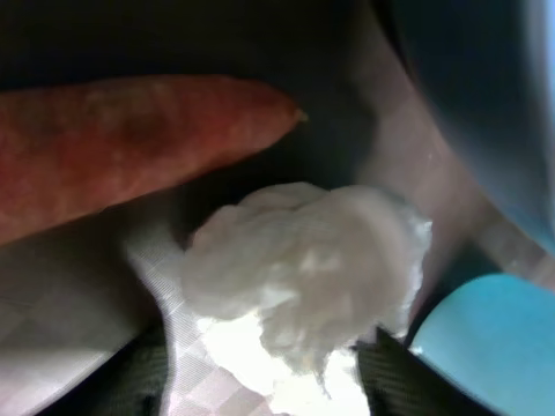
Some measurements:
Query: How far into the scene is the spot at pixel (538, 283), counting from the camera in centimeters? Answer in JSON.
Result: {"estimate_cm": 16.2}
Query: Tell me the distance from the camera to the spot at pixel (430, 79). Report lengths in centimeters. Answer in JSON.
Result: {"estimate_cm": 6.6}
Query: Depth reading at the spot at pixel (312, 257) in centimeters? Answer in JSON.
Result: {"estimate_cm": 7.2}
